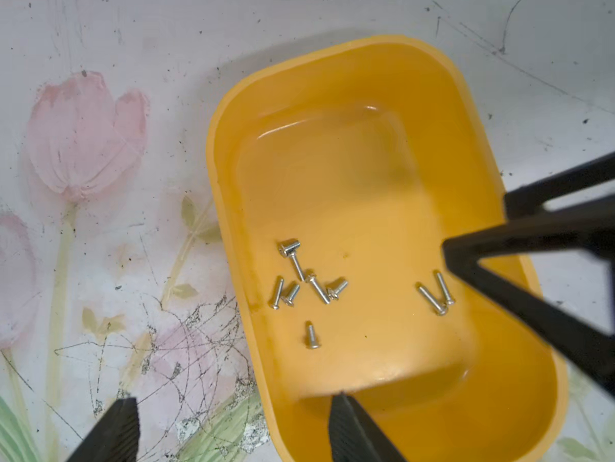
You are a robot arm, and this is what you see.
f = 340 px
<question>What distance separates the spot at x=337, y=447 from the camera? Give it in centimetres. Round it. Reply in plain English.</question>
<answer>10 centimeters or so.</answer>
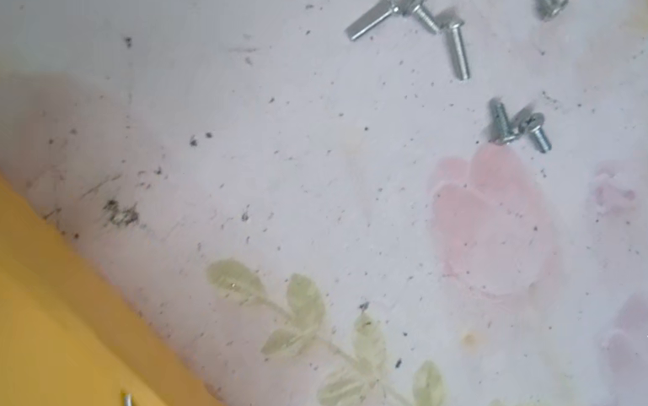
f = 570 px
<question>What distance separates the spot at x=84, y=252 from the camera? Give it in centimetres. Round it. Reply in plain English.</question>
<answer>23 centimeters or so.</answer>
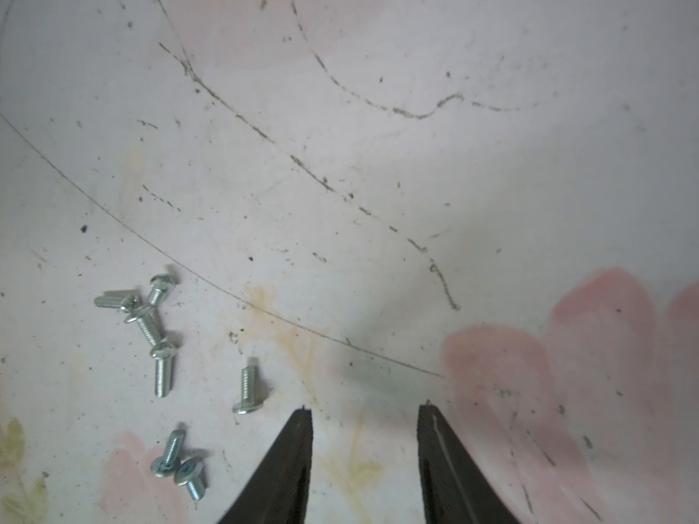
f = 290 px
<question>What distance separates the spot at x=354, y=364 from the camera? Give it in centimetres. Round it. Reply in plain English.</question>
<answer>12 centimeters or so.</answer>
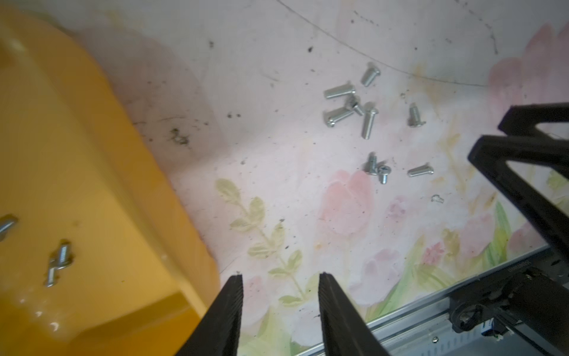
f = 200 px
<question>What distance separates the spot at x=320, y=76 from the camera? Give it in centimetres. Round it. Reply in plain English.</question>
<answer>15 centimeters or so.</answer>
